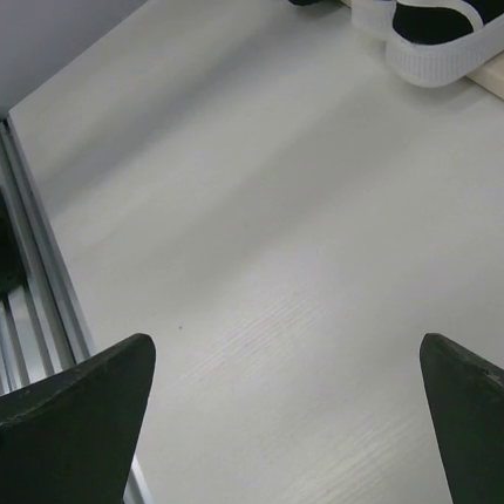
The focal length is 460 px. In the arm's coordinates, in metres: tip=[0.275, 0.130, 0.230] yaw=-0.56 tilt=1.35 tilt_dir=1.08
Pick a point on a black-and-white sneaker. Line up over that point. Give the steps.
Black-and-white sneaker: at (442, 40)
Where the gripper would land: (380, 440)
Gap right in the image ≈ 0.088 m
Gap up in the image ≈ 0.297 m
Image right, in the arm's axes = (cos(yaw), sin(yaw)) = (cos(-0.56), sin(-0.56)) = (0.847, -0.531)
Image up, in the arm's axes = (-sin(yaw), cos(yaw)) = (0.531, 0.847)
Move = gap right × image right + gap up × image up = 0.088 × (0.847, -0.531) + 0.297 × (0.531, 0.847) = (0.232, 0.205) m
New position = tip + move = (0.275, 0.130) + (0.232, 0.205) = (0.507, 0.335) m
Distance to move = √(0.232² + 0.205²) = 0.310 m
Lined up before moving (within 0.02 m)? 0.310 ≥ 0.02, so no
